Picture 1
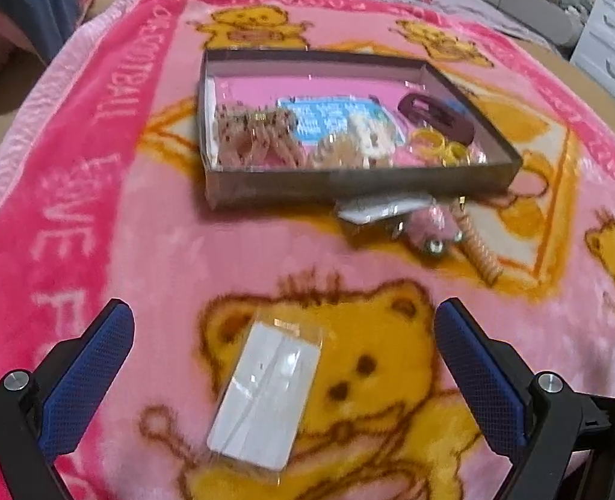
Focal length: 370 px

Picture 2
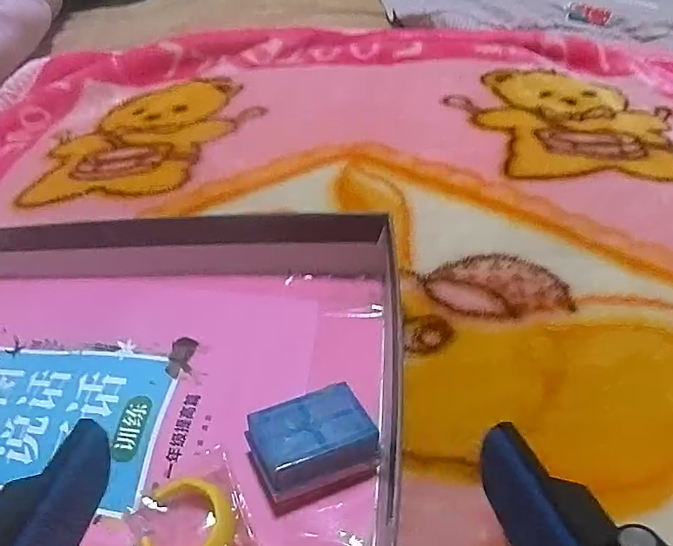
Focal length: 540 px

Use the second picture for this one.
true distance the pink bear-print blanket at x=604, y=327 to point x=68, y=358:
0.275 metres
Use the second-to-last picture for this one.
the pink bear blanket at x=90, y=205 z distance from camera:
0.255 metres
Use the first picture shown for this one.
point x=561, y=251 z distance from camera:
0.299 metres
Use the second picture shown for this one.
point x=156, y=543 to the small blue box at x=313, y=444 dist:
0.073 metres
